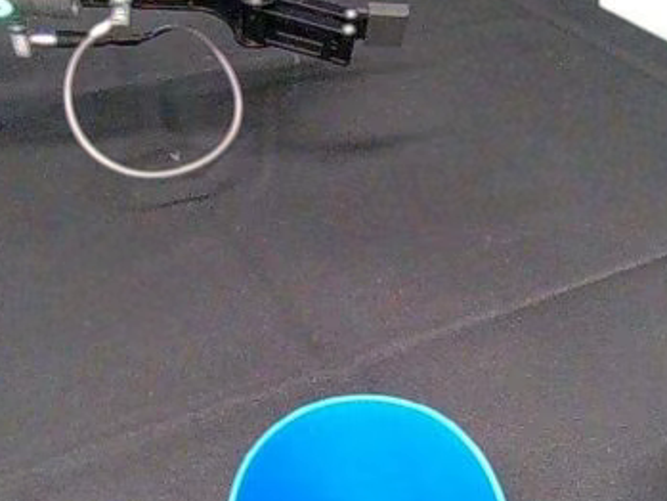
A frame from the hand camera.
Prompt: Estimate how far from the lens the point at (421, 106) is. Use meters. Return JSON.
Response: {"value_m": 0.469}

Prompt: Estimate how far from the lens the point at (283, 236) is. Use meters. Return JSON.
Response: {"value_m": 0.364}

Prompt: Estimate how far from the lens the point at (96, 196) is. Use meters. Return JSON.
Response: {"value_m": 0.392}

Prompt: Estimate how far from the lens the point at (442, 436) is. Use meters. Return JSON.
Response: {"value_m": 0.168}

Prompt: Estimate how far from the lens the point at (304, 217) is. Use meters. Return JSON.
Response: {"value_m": 0.377}

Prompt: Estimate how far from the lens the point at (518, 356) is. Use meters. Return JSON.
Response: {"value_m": 0.301}

